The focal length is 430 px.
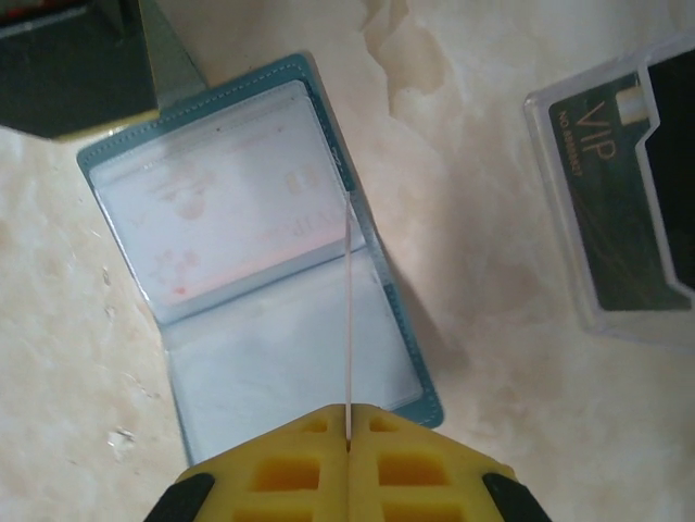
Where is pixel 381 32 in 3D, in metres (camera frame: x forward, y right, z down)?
(0.168, 0.013, -0.092)

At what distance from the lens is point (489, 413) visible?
193mm

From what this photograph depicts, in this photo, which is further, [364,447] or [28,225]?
[28,225]

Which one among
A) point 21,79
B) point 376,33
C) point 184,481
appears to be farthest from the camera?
point 376,33

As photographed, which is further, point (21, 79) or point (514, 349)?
point (514, 349)

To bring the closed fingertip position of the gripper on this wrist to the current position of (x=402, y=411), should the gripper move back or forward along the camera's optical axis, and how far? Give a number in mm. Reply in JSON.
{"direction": "forward", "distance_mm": 87}

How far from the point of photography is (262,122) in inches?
6.60

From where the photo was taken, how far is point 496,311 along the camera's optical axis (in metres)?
0.185

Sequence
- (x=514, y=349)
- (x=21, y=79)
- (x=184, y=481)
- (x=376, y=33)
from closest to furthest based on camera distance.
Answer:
(x=184, y=481)
(x=21, y=79)
(x=376, y=33)
(x=514, y=349)

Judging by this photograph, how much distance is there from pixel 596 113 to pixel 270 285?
0.140 meters

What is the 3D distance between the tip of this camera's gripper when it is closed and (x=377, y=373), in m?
0.087

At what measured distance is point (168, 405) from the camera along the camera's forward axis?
7.81 inches

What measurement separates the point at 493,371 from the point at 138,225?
16.5 centimetres

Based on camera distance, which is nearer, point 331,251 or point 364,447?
point 364,447

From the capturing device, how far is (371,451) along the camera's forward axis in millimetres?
70

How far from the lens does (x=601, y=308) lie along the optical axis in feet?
0.601

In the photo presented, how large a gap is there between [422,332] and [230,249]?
0.089 m

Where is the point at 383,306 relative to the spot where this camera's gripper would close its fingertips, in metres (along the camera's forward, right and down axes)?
(0.086, 0.014, -0.018)

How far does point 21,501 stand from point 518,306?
0.256 metres

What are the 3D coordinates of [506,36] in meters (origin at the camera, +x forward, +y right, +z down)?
(0.167, 0.063, -0.090)

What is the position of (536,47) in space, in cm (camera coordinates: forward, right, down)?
(16.7, 7.5, -8.6)

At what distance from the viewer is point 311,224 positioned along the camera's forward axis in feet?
0.569

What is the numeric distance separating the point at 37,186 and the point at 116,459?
0.429ft

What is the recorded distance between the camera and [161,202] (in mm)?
173

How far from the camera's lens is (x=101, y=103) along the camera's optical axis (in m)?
0.121

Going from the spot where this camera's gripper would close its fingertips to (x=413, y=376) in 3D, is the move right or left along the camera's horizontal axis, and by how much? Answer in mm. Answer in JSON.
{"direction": "right", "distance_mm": 27}

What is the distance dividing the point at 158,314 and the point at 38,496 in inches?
4.70
